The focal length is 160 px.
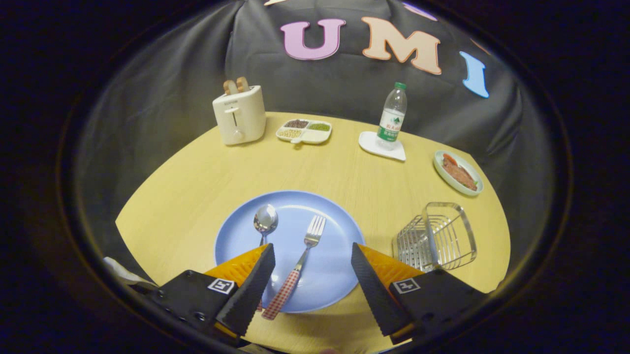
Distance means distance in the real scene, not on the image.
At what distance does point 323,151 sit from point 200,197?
0.325m

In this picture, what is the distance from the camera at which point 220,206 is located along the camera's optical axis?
26.9 centimetres

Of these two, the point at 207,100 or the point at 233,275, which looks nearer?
the point at 233,275

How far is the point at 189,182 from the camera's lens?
30.6cm

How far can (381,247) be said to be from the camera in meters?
0.229

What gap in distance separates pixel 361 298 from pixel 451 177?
38.1 centimetres

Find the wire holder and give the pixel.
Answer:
(438,236)

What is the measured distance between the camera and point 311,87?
56.9 cm

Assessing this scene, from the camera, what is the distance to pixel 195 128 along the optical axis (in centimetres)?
60.3

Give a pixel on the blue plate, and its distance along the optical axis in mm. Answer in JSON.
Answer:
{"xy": [334, 275], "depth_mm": 186}

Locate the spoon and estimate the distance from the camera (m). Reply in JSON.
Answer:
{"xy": [264, 221], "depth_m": 0.239}

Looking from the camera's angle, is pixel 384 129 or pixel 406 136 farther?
pixel 406 136

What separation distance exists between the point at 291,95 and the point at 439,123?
671mm

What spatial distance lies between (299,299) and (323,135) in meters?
0.441

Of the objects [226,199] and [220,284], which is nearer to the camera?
[220,284]

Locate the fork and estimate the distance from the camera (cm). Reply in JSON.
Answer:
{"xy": [298, 268], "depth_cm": 18.7}

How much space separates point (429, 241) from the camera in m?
0.138

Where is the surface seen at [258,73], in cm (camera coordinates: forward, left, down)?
(54.6, 28.5, -59.9)

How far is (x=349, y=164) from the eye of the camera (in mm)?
374

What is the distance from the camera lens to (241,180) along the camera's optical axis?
1.055 feet

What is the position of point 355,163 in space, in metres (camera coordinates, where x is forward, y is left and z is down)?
(0.378, -0.088, -0.054)
